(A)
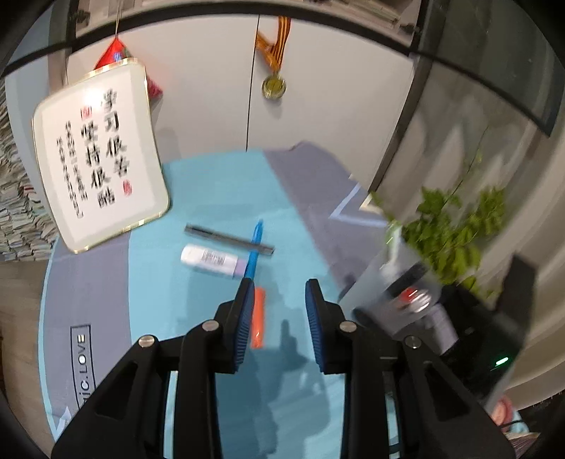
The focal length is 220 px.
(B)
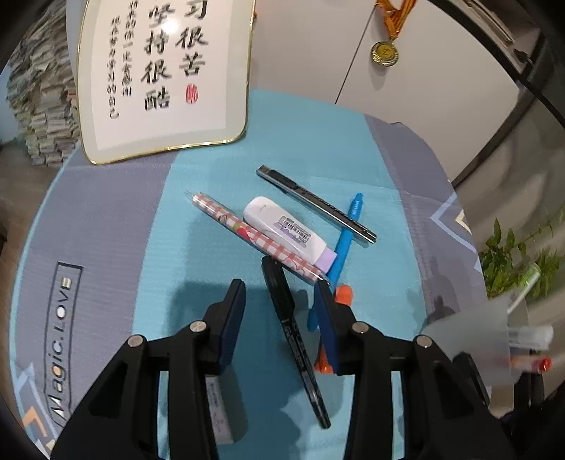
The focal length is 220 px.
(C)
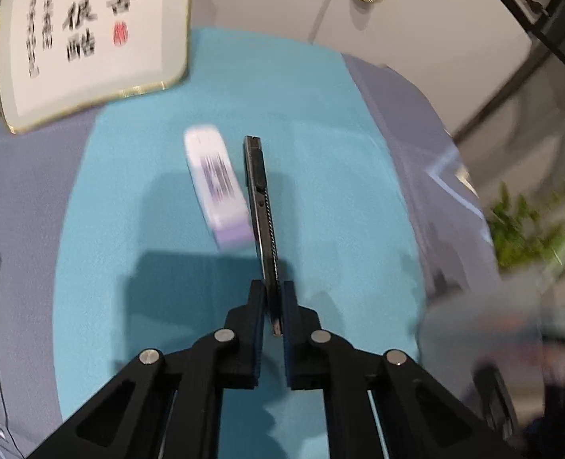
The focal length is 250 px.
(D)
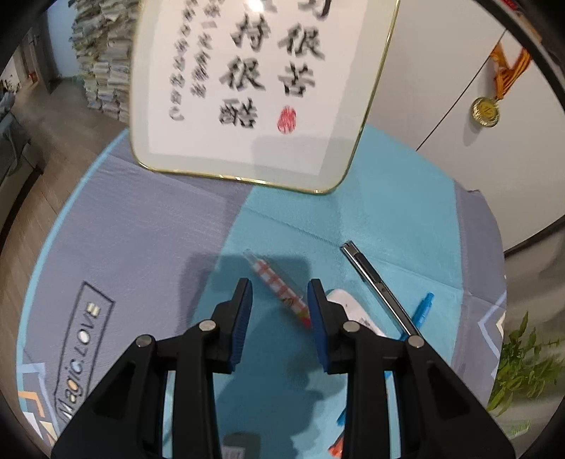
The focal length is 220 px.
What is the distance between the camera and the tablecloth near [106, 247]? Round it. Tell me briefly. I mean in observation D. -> Somewhere near 13 centimetres.
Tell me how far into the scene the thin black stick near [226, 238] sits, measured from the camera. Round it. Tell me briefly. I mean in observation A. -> 27 centimetres, roughly.
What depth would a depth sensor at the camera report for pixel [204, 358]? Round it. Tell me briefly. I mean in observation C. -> 6 centimetres or so.
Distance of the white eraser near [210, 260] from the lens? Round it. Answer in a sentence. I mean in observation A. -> The white eraser near [210, 260] sits about 23 centimetres away.
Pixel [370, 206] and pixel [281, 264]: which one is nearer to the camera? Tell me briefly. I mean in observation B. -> Pixel [281, 264], I think.
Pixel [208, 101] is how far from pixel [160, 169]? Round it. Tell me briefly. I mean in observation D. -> Best guess: 7 centimetres.
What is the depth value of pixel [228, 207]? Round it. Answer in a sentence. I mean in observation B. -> It's roughly 18 centimetres from the lens.
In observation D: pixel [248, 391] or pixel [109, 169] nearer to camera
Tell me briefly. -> Pixel [248, 391].
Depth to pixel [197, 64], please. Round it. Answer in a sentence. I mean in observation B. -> It's about 15 centimetres away.
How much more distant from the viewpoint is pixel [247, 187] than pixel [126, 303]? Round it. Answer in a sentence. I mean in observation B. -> It's 7 centimetres farther away.
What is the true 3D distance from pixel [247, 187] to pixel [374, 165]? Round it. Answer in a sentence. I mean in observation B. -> They're about 16 centimetres apart.
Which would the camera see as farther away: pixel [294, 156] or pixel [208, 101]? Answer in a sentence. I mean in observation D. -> I'd go with pixel [294, 156].
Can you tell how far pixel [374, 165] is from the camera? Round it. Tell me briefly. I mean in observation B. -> 25 centimetres.
